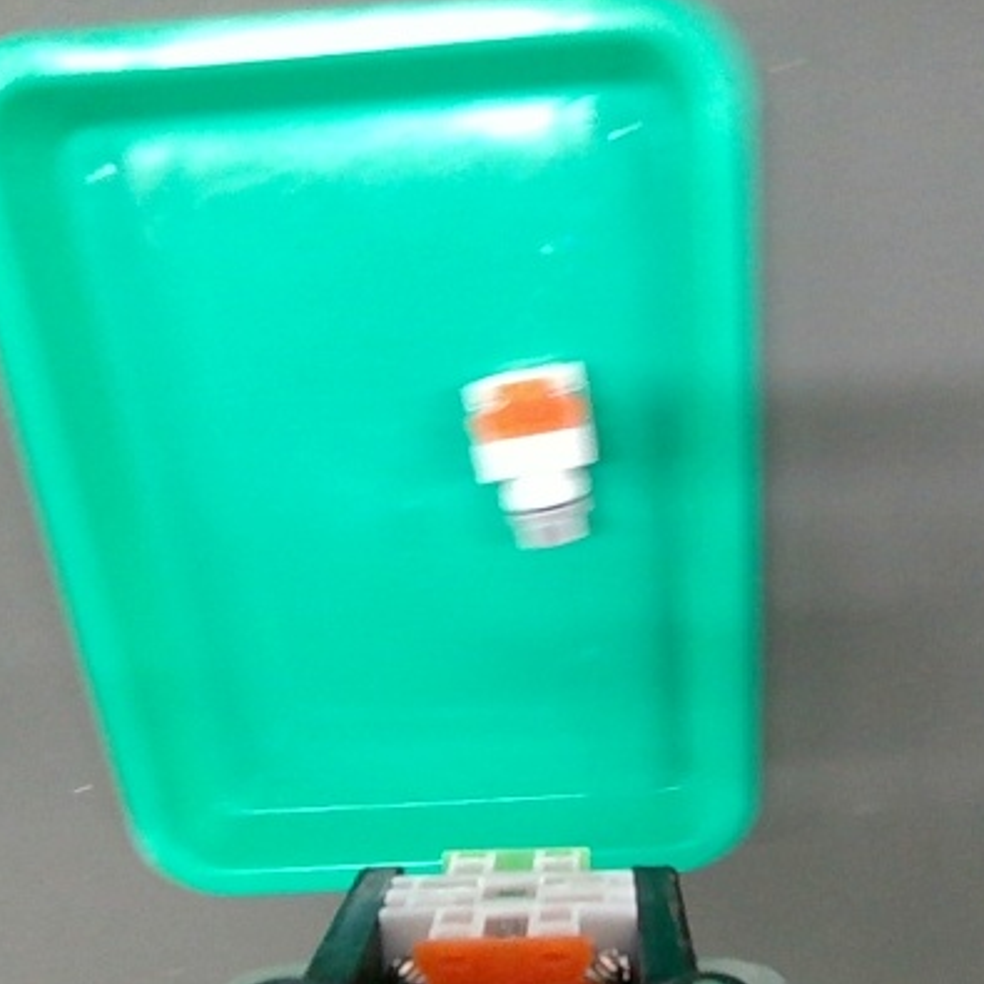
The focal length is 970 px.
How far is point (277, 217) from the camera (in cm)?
34.7
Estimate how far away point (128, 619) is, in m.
0.39
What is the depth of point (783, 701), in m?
0.42
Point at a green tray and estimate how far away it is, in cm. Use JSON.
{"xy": [255, 237], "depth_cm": 35.0}
